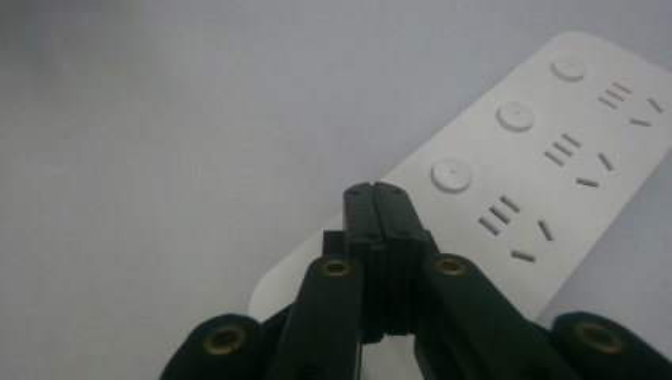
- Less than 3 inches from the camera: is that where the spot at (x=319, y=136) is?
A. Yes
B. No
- B. No
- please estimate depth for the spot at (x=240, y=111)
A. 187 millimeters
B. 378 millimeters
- A. 187 millimeters
